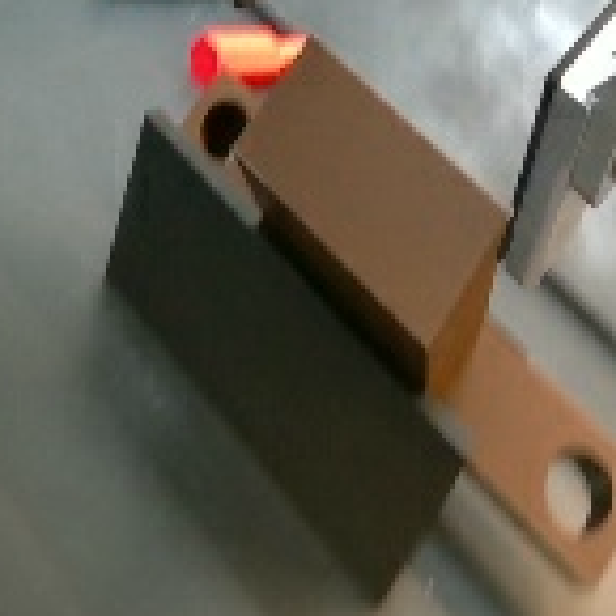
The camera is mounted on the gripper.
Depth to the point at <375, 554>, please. Roughly 18.9 centimetres.
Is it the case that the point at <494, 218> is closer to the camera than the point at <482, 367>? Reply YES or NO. YES.
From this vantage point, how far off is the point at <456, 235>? Roughly 14.6 centimetres.
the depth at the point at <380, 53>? Roughly 42.5 centimetres.
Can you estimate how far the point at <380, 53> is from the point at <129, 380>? Roughly 28.1 centimetres.
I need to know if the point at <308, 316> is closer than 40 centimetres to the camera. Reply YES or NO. YES.
